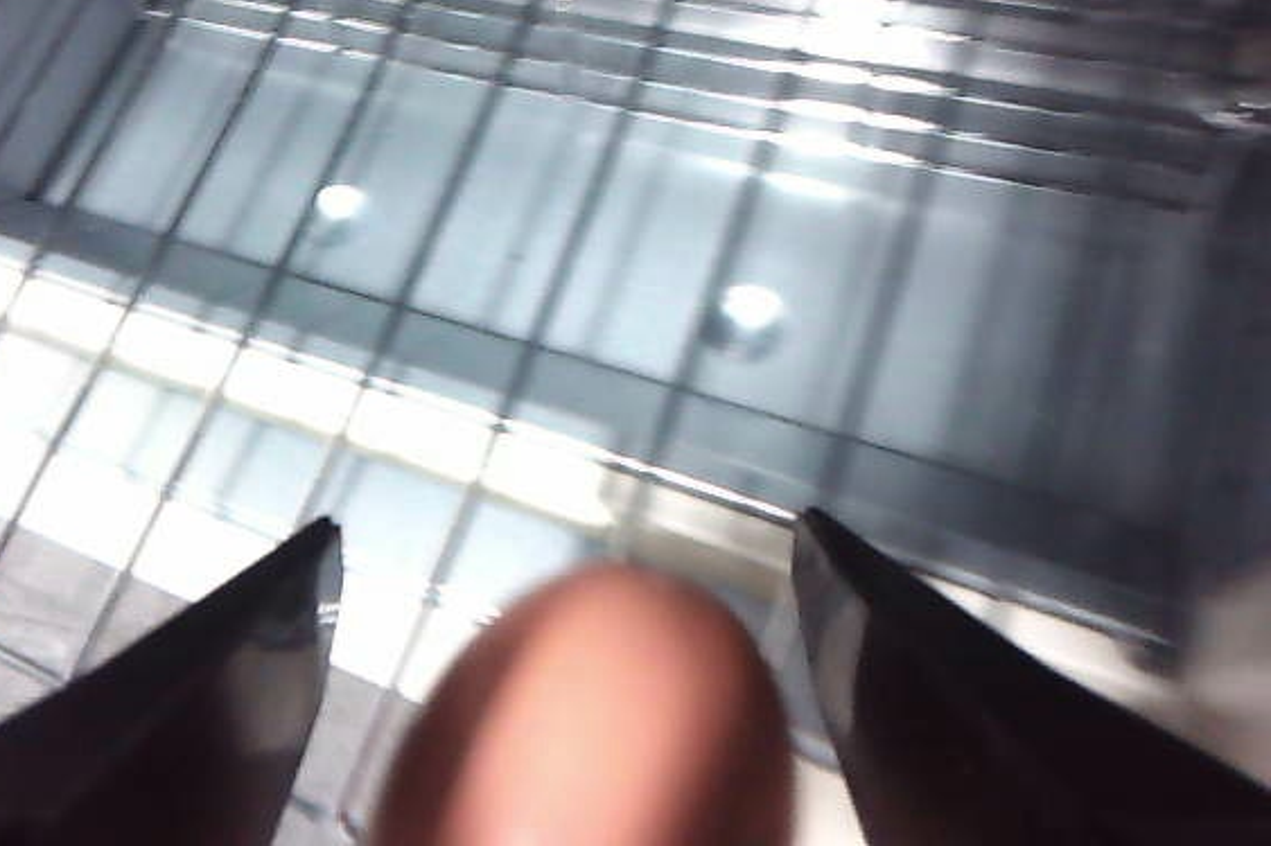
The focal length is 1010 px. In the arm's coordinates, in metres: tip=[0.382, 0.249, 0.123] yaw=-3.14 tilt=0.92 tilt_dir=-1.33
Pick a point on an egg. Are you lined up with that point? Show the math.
Egg: at (594, 714)
Where the gripper would land if lowered vertically: (579, 550)
Error right in the image: about 0.004 m
Error up in the image: about -0.019 m
Image right, in the arm's axes = (cos(yaw), sin(yaw)) = (cos(-3.14), sin(-3.14)) = (-1.000, -0.002)
Image up, in the arm's axes = (-sin(yaw), cos(yaw)) = (0.002, -1.000)
Move = error right * image right + error up * image up = 0.004 * (-1.000, -0.002) + (-0.019) * (0.002, -1.000) = (-0.004, 0.019) m
Goal = tip + move = (0.382, 0.249) + (-0.004, 0.019) = (0.378, 0.268) m
Length of the move = sqrt((-0.004)^2 + 0.019^2) = 0.019 m
Lined up (within 0.02 m)? 0.019 < 0.02, so yes
